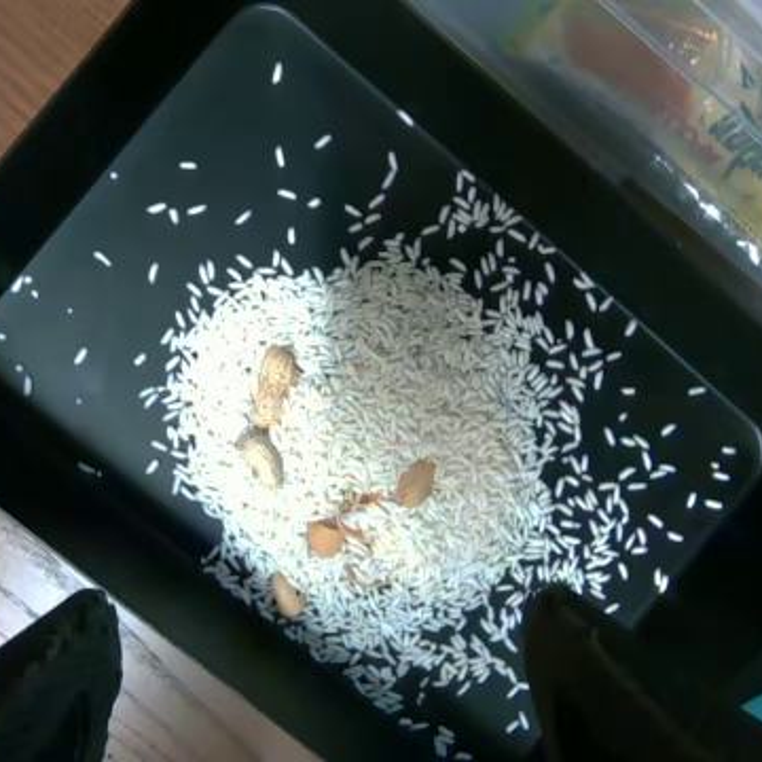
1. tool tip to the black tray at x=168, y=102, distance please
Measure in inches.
7.7 inches
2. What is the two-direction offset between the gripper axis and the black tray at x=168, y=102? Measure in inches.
2.0 inches left, 2.2 inches up
